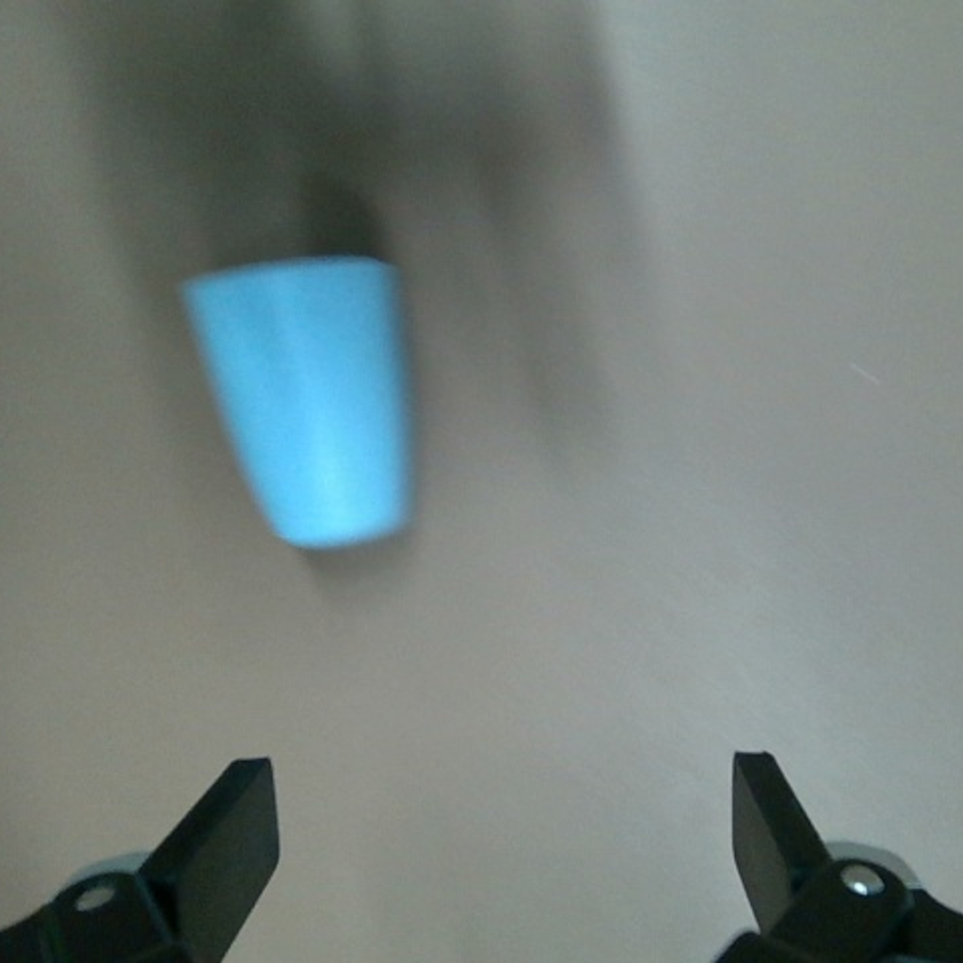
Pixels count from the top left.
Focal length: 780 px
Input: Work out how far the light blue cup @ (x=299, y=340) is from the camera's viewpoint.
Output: approximately 28.7 cm
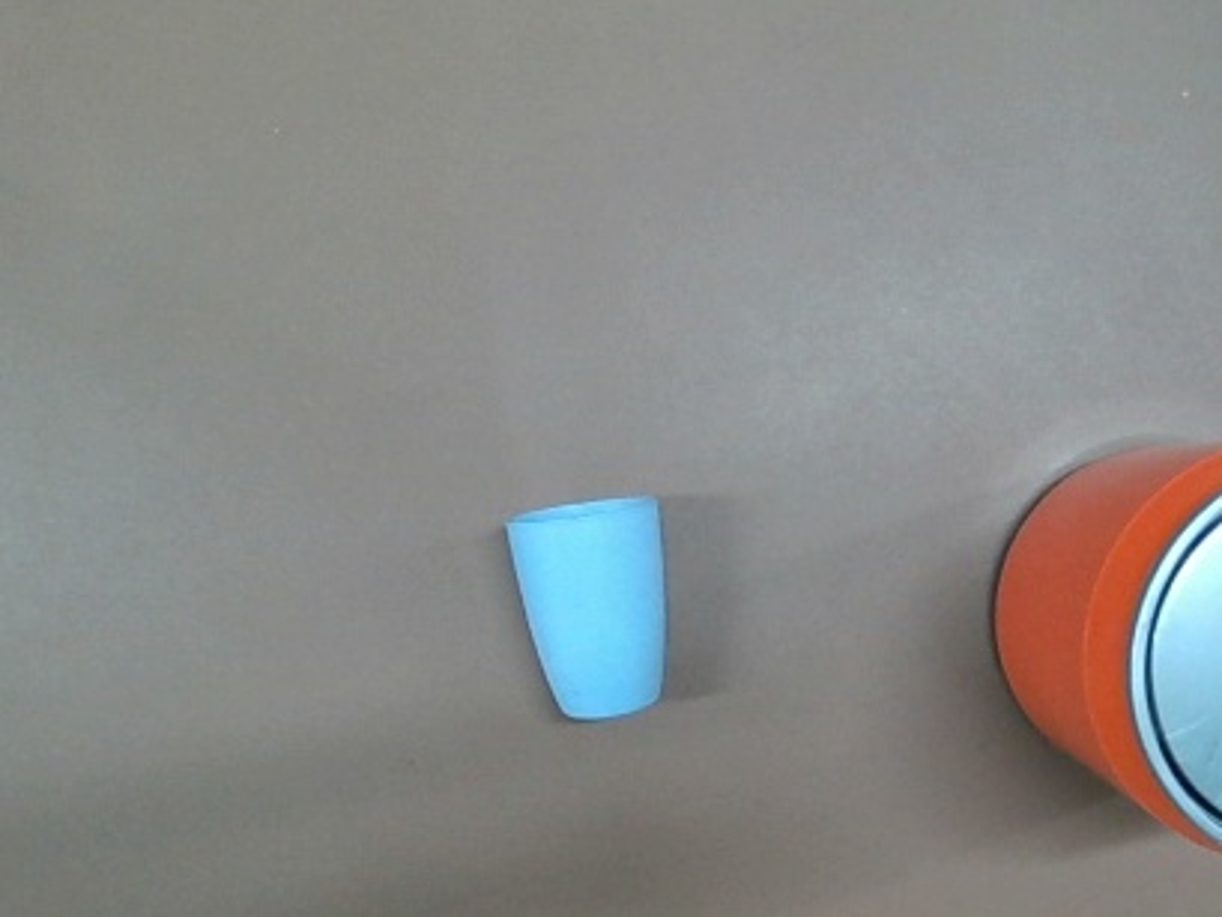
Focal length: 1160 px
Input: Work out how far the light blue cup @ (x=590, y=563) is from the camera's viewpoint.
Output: approximately 57.3 cm
